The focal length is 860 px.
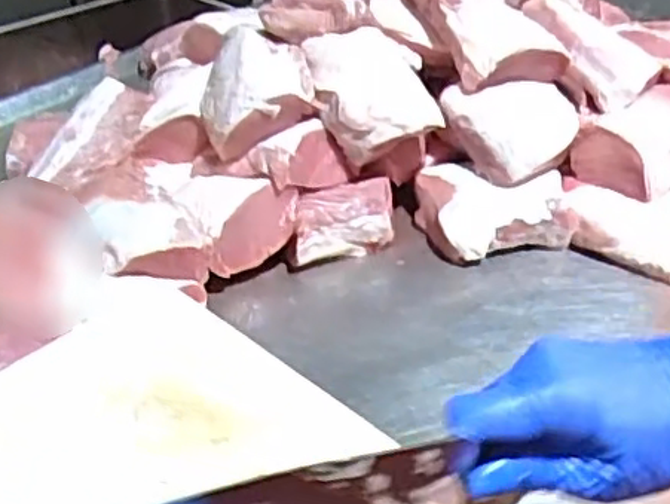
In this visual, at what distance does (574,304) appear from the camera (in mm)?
867

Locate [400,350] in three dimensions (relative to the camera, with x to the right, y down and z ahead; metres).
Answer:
(0.062, 0.093, 0.823)

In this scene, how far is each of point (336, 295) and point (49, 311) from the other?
0.957ft

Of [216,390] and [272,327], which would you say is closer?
[216,390]

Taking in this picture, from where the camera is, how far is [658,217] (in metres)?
0.926

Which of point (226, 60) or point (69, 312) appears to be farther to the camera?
point (226, 60)

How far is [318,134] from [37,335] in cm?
35.4

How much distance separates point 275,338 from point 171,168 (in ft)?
0.922

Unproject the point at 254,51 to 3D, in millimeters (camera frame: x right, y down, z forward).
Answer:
(-90, -224, 958)

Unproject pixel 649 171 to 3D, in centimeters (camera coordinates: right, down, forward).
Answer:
(34.6, -8.8, 94.1)

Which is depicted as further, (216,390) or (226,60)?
(226,60)

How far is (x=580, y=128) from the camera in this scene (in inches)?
36.80

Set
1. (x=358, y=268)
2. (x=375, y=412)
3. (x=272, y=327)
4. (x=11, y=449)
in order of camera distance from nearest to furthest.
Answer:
1. (x=11, y=449)
2. (x=375, y=412)
3. (x=272, y=327)
4. (x=358, y=268)

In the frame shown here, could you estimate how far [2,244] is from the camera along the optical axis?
821 mm

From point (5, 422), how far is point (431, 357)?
39.8 centimetres

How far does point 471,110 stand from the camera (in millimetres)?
965

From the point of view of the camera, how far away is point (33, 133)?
1.139 metres

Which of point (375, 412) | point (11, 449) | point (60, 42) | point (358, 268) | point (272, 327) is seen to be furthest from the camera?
point (60, 42)

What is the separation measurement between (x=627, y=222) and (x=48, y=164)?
66.2 cm

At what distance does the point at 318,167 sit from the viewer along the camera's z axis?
93.4cm

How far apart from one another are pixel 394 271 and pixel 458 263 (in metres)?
0.069

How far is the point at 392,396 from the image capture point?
2.486 ft

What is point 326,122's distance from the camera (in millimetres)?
936
